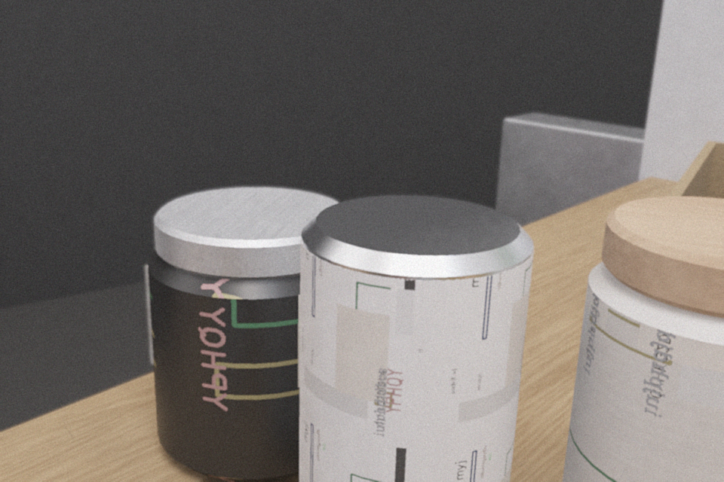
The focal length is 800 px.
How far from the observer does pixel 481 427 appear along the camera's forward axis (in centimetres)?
21.8

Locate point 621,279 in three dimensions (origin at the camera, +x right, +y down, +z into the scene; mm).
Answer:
(69, 10, 213)

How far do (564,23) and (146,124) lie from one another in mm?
1809

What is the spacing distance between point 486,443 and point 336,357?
4.9 cm

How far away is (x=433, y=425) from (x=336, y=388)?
0.091 feet

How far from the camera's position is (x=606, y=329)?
0.710 ft

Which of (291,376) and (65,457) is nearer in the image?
(291,376)

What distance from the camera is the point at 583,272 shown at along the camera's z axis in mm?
546

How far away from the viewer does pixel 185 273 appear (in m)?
0.289

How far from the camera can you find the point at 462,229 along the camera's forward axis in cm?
22.3

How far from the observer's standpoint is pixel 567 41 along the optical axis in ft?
10.932

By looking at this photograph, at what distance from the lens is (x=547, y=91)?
131.69 inches

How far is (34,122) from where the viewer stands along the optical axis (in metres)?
2.212

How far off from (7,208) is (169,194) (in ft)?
1.547

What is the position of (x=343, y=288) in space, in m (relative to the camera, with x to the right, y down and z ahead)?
(-0.005, 0.012, 0.207)

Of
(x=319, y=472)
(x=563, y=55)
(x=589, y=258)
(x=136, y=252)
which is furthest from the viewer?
(x=563, y=55)

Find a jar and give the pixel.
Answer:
[230, 330]

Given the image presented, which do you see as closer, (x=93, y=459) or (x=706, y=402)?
(x=706, y=402)
